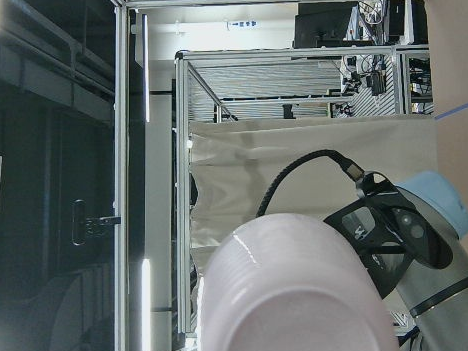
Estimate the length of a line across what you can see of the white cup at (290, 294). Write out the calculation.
True span ≈ 8.8 cm
Edges: (199, 294), (377, 294)
Apparent span = 377 - 199 = 178 px
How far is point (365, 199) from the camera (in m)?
0.392
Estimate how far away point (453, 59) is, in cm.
118.2
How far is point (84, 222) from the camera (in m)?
1.267
